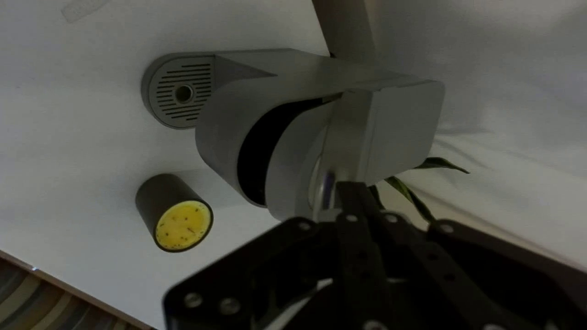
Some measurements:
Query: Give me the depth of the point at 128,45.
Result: 45 cm.
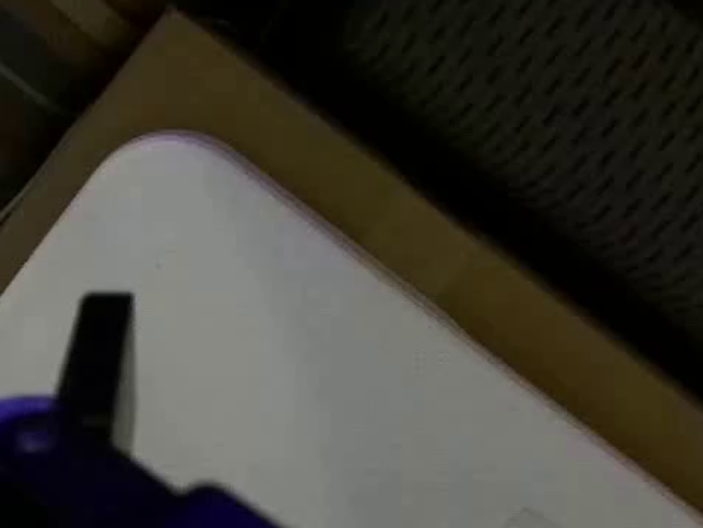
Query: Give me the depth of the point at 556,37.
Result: 55 cm.
